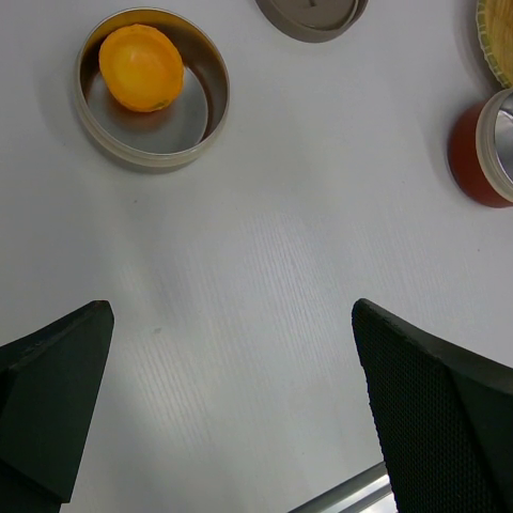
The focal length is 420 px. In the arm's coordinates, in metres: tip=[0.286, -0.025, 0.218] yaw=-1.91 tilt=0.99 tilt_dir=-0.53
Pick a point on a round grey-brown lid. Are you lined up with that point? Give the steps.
Round grey-brown lid: at (307, 20)
Going straight down, the gripper lands at: (165, 302)
Gap right in the picture ~ 0.126 m
Gap up in the picture ~ 0.258 m
Picture right, in the arm's axes = (cos(yaw), sin(yaw)) = (cos(-1.91), sin(-1.91)) = (-0.333, -0.943)
Picture up, in the arm's axes = (-sin(yaw), cos(yaw)) = (0.943, -0.333)
Move = gap right * picture right + gap up * picture up = 0.126 * (-0.333, -0.943) + 0.258 * (0.943, -0.333) = (0.201, -0.205) m
Target = tip + move = (0.286, -0.025) + (0.201, -0.205) = (0.487, -0.230) m
Length of the move = sqrt(0.201**2 + (-0.205)**2) = 0.287 m
Lined up (within 0.02 m)? 0.287 >= 0.02, so no
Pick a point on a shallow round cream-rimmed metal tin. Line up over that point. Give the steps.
Shallow round cream-rimmed metal tin: at (164, 139)
Going straight down, the gripper lands at: (165, 302)
Gap right in the picture ~ -0.004 m
Gap up in the picture ~ 0.134 m
Picture right, in the arm's axes = (cos(yaw), sin(yaw)) = (cos(-1.91), sin(-1.91)) = (-0.333, -0.943)
Picture up, in the arm's axes = (-sin(yaw), cos(yaw)) = (0.943, -0.333)
Move = gap right * picture right + gap up * picture up = -0.004 * (-0.333, -0.943) + 0.134 * (0.943, -0.333) = (0.128, -0.041) m
Target = tip + move = (0.286, -0.025) + (0.128, -0.041) = (0.414, -0.066) m
Length of the move = sqrt(0.128**2 + (-0.041)**2) = 0.134 m
Lined up already (within 0.02 m)? 0.134 >= 0.02, so no
